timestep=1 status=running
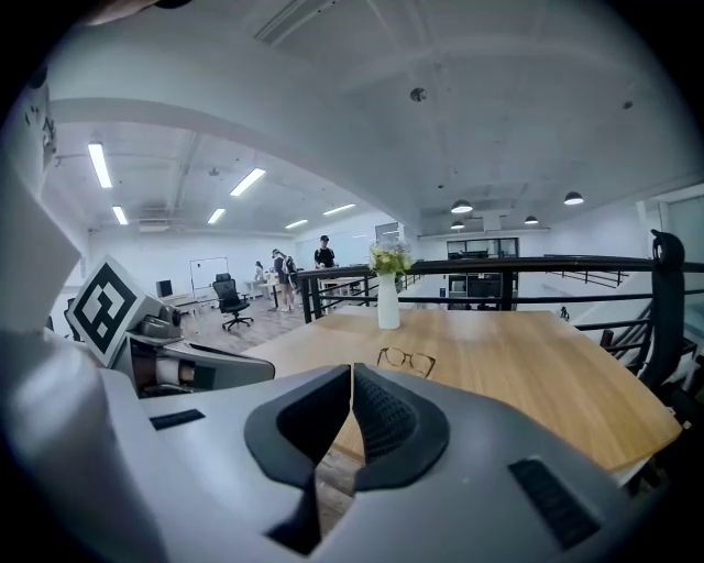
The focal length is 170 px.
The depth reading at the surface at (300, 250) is 578 cm.
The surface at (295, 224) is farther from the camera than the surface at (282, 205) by 103 cm.
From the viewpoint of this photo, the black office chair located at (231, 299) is 301 cm away.
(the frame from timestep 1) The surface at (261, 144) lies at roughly 113 cm from the camera.
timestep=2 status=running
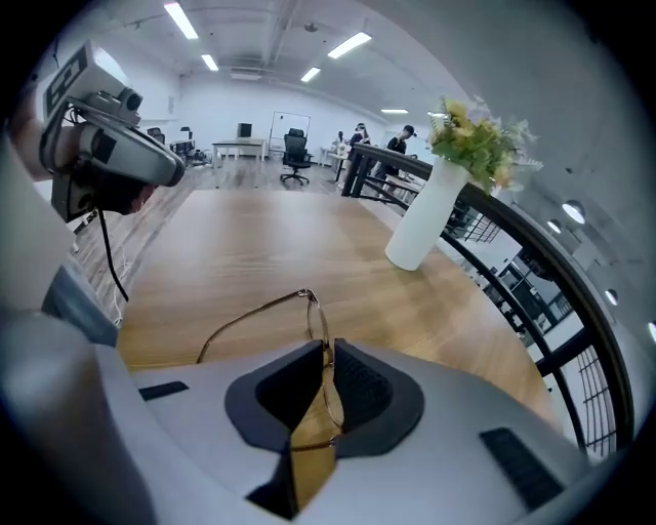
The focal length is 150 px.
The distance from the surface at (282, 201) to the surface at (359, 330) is 42 cm.
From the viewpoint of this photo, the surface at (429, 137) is 21 cm away.
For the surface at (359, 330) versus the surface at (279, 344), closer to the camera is the surface at (279, 344).
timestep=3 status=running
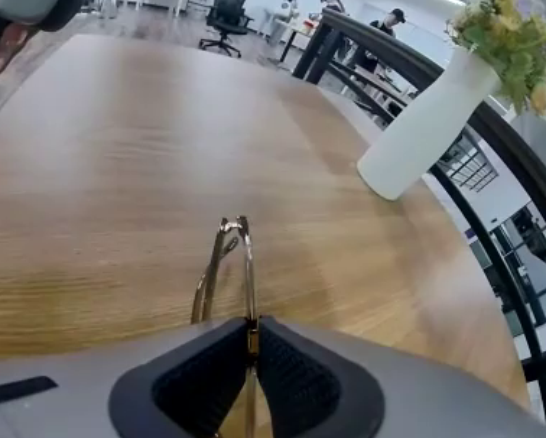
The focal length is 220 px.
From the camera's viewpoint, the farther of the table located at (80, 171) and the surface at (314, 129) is the surface at (314, 129).
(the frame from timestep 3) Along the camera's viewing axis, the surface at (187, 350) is 7 cm out.
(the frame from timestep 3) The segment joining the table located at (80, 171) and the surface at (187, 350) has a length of 17 cm.
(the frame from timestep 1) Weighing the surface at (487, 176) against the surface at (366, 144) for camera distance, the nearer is the surface at (366, 144).
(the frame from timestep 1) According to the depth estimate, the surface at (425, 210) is 518 cm from the camera.
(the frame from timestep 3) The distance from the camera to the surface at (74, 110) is 16 cm.
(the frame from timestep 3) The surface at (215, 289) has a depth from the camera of 14 cm.
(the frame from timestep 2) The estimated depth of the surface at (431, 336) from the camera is 21 cm.
